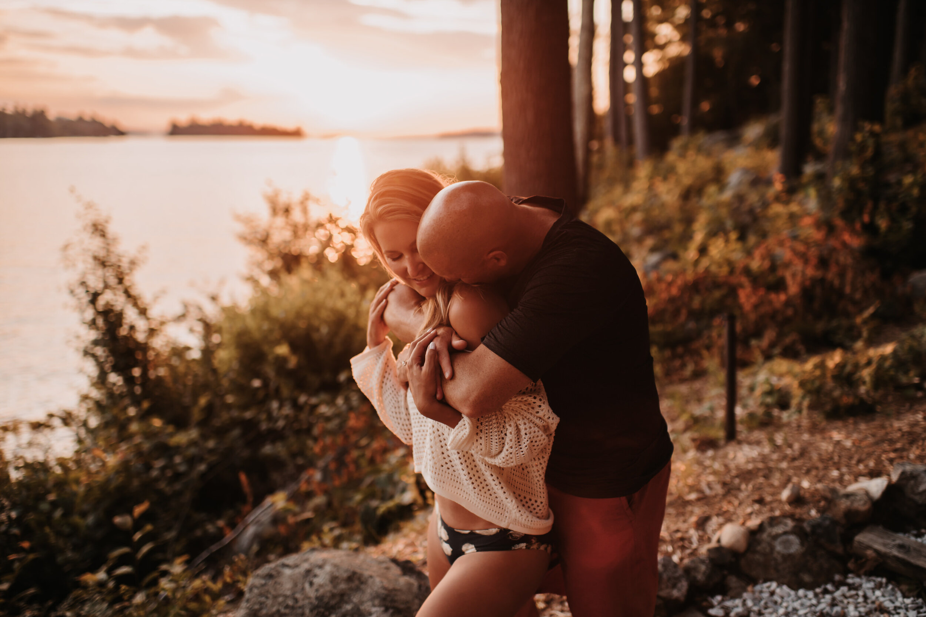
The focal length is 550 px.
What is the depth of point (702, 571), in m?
2.809
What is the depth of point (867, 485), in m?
2.947
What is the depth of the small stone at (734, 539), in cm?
292.4
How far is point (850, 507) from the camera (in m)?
2.875
